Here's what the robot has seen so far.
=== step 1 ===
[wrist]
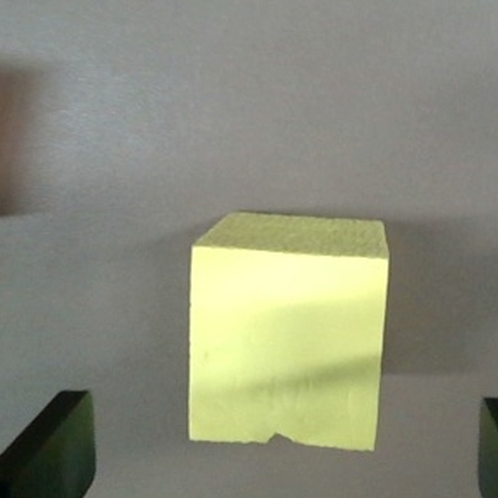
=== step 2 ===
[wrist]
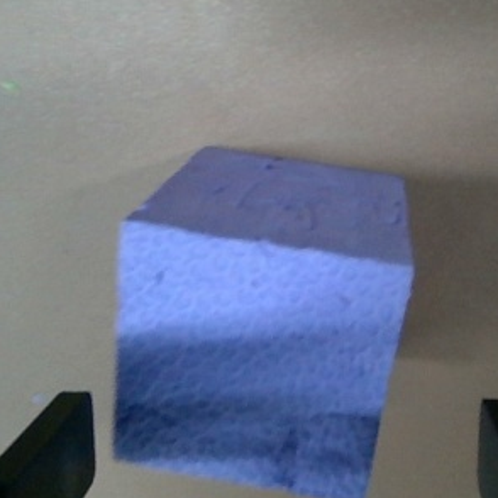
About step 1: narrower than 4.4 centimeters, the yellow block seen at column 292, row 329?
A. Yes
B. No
B. No
